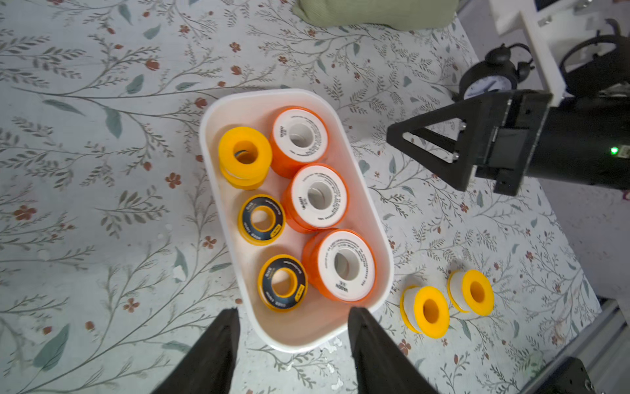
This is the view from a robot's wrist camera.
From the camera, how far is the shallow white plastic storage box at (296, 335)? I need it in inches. The camera is 8 inches from the shallow white plastic storage box at (296, 335).
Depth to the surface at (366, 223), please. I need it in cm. Depth: 26 centimetres.
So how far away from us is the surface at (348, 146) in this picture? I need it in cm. That's 26 centimetres.
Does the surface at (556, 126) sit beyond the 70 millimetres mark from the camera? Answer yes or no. Yes.
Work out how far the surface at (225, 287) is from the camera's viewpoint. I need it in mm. Roughly 239 millimetres.
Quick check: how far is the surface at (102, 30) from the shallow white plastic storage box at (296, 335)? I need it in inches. That's roughly 16 inches.
